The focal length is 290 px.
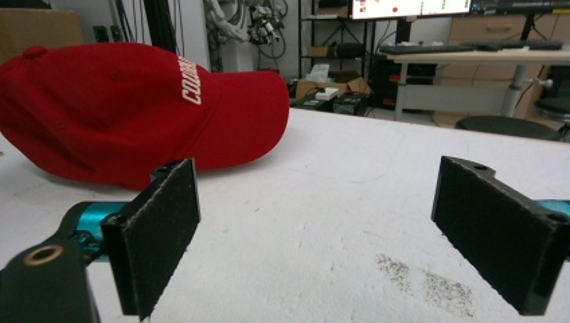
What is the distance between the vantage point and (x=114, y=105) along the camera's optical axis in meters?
0.24

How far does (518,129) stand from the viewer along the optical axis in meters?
0.93

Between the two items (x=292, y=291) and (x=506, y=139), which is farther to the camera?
(x=506, y=139)

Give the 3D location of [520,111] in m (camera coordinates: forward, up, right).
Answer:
(2.011, 0.354, 1.646)

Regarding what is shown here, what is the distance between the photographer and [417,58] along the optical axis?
4.508ft

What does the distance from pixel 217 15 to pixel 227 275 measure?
3.06 meters

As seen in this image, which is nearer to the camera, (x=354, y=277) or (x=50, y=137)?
(x=354, y=277)

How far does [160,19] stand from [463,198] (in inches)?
61.56

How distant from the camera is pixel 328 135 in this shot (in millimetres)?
392

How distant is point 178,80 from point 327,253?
0.637 ft

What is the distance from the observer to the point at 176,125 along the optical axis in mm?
262

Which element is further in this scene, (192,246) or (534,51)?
(534,51)

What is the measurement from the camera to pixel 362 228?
0.21 m

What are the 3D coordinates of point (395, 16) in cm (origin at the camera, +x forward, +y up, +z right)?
(157.0, 78.6, 60.5)

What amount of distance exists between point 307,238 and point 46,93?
9.45 inches

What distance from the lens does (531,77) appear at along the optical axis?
76.91 inches

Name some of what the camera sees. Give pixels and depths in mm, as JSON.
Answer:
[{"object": "red cap", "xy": [127, 112], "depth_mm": 249}]

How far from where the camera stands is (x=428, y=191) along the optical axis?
256mm
